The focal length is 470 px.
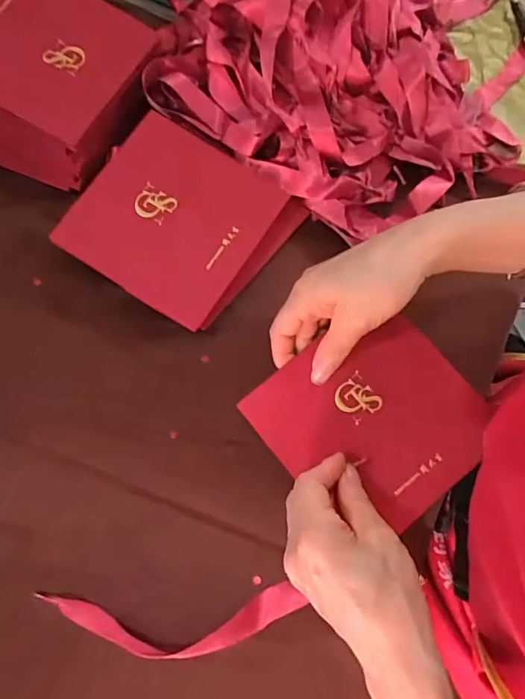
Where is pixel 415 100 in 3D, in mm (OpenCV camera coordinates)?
(123, -201, 377)

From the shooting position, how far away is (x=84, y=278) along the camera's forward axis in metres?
0.390

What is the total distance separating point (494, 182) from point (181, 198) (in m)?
0.281

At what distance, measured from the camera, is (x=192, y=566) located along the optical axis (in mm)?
323

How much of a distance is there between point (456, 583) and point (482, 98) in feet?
1.317

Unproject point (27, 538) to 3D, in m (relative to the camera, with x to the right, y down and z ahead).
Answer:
(-0.168, 0.136, 0.335)

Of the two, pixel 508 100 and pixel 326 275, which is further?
pixel 508 100

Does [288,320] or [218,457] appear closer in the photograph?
[288,320]

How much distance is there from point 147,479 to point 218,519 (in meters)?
0.059

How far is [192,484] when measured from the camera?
1.128 ft

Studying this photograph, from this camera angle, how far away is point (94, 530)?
334mm

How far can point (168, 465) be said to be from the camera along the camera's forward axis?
34.7cm

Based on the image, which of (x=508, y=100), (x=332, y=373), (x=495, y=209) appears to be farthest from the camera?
(x=508, y=100)

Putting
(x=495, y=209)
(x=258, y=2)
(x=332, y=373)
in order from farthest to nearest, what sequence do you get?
(x=258, y=2) > (x=332, y=373) > (x=495, y=209)

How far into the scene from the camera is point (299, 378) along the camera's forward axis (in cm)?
33.3

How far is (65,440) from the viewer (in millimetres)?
351

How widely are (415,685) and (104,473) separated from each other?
0.772 feet

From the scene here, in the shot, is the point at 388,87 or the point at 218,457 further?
the point at 388,87

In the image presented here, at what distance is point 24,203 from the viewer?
41.2 centimetres

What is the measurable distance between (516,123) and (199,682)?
521 mm

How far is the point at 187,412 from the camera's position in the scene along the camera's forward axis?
35.9cm

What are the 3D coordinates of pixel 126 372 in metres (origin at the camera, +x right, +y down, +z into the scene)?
(-0.106, 0.018, 0.363)

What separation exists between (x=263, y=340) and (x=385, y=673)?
0.228 meters
